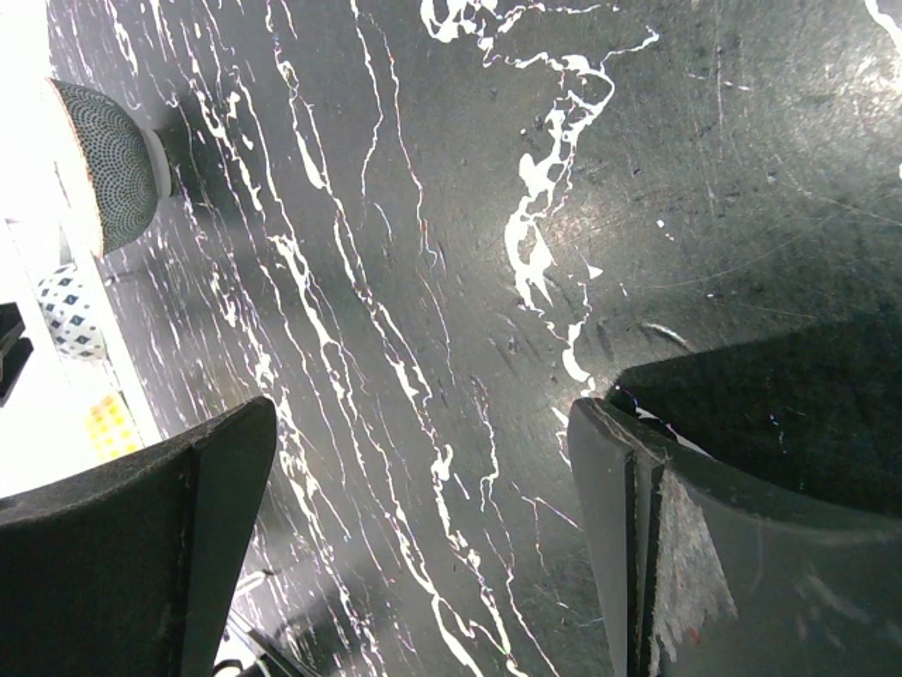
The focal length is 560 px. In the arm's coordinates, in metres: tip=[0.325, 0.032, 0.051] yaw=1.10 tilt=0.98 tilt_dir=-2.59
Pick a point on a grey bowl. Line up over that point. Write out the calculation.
Grey bowl: at (113, 162)
Going straight down, the gripper lands at: (520, 365)
Offset right in the image ~ -0.307 m
Offset up in the image ~ 0.033 m
Image right, in the arm's axes = (cos(yaw), sin(yaw)) = (cos(1.10), sin(1.10)) = (0.454, 0.891)
Image up, in the arm's axes = (-sin(yaw), cos(yaw)) = (-0.891, 0.454)
Move = offset right * image right + offset up * image up = -0.307 * (0.454, 0.891) + 0.033 * (-0.891, 0.454) = (-0.169, -0.259) m
Target = tip + move = (0.325, 0.032) + (-0.169, -0.259) = (0.156, -0.227) m
Length of the move = sqrt((-0.169)**2 + (-0.259)**2) = 0.309 m
Already lined up (within 0.02 m)? 0.309 >= 0.02, so no
